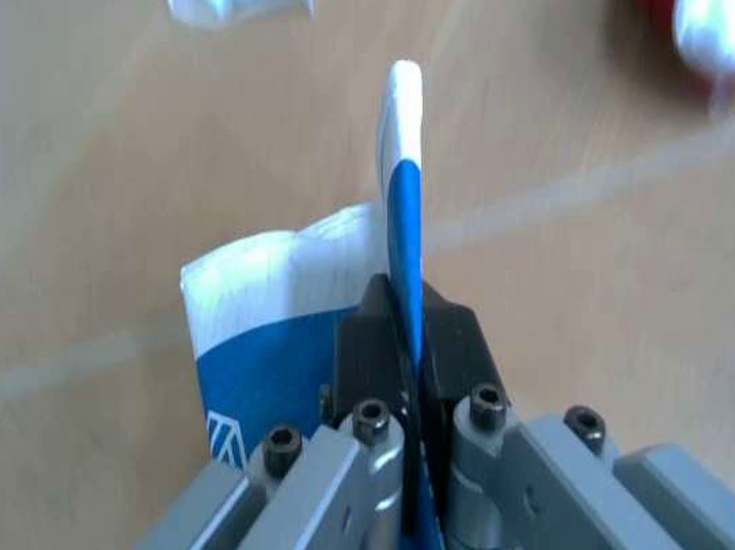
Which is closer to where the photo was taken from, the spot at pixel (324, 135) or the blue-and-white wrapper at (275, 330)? The blue-and-white wrapper at (275, 330)
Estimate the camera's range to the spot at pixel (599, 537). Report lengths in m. 0.062 meters
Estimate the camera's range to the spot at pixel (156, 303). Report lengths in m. 0.196 meters
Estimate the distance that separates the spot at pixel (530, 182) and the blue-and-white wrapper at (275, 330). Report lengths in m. 0.127 meters
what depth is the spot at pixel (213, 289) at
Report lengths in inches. 6.1 inches
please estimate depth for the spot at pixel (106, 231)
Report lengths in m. 0.209 meters
